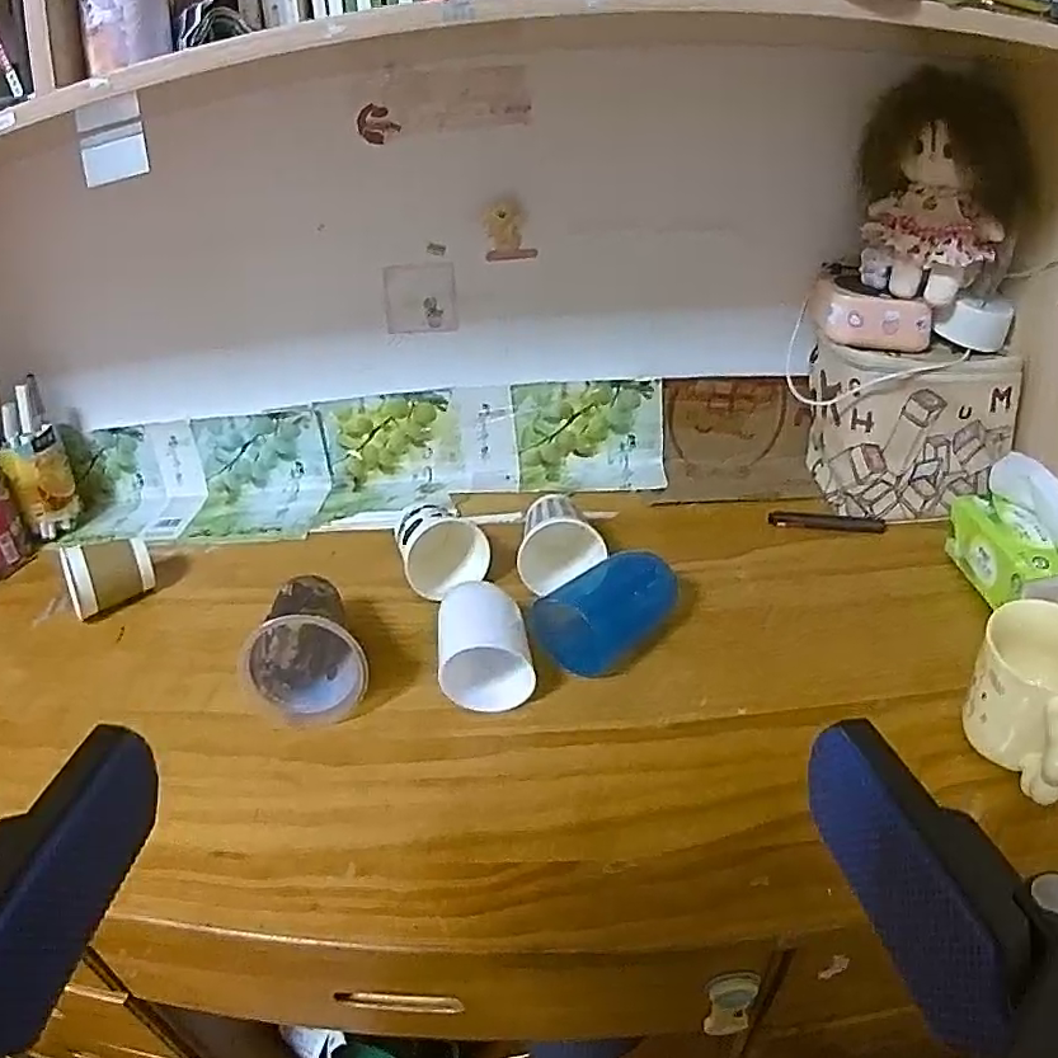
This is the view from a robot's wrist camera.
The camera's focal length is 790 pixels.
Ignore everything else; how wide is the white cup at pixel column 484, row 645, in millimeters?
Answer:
62mm.
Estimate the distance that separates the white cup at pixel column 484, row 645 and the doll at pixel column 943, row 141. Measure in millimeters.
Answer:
579mm.
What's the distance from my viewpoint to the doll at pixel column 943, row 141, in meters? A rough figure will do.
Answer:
0.55m.
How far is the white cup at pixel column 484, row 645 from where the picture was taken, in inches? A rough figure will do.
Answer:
20in.
